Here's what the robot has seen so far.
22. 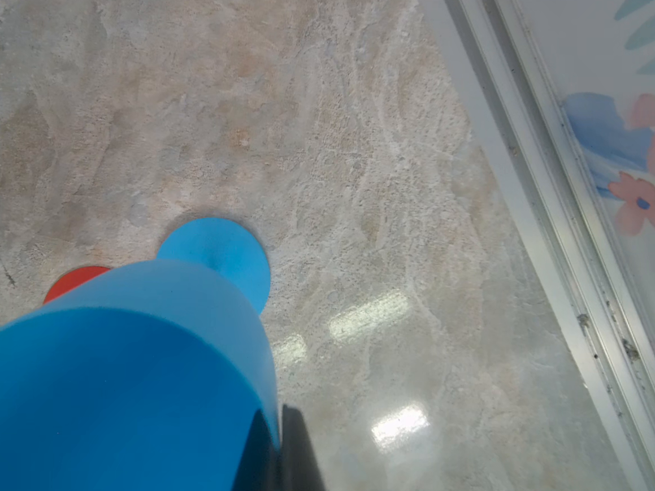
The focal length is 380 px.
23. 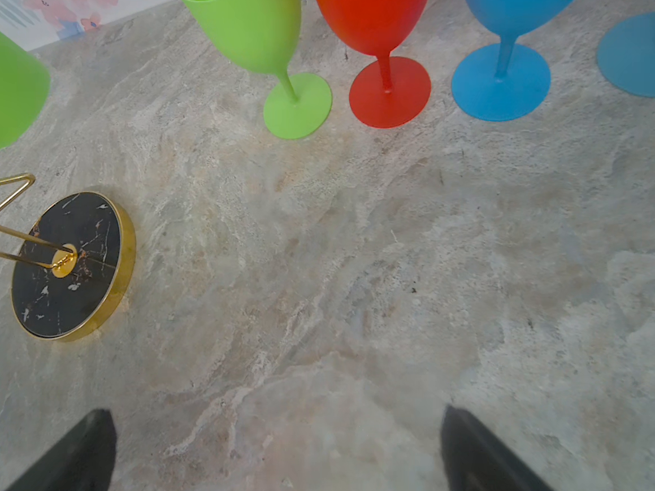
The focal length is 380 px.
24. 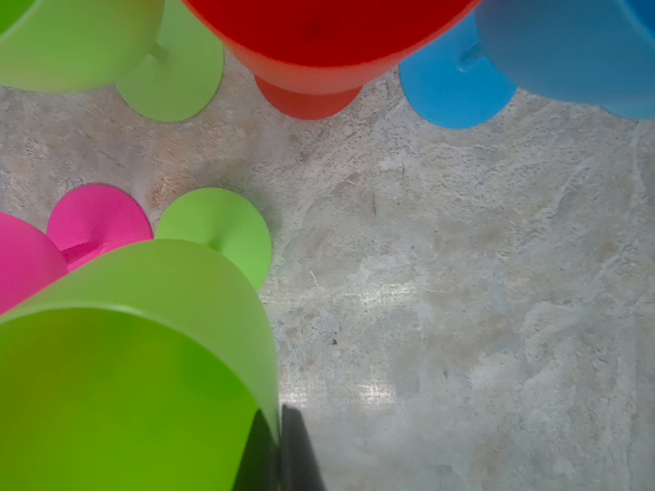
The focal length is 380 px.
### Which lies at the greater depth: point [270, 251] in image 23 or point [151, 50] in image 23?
I think point [151, 50] in image 23.

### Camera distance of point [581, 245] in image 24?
271 millimeters from the camera.

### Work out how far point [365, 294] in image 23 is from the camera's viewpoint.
Estimated at 323 millimeters.

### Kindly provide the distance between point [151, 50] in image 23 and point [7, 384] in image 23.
I'd say 413 millimeters.

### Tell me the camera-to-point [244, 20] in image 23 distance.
Somewhere near 239 millimeters.

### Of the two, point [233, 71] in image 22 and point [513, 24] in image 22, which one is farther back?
I think point [513, 24] in image 22.

